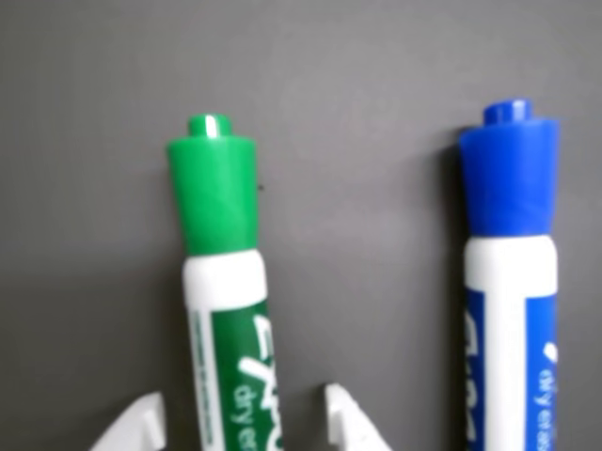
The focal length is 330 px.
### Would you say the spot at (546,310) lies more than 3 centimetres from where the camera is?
yes

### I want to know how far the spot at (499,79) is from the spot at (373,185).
approximately 4.0 centimetres

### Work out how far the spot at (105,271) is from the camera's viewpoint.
approximately 8.0 centimetres

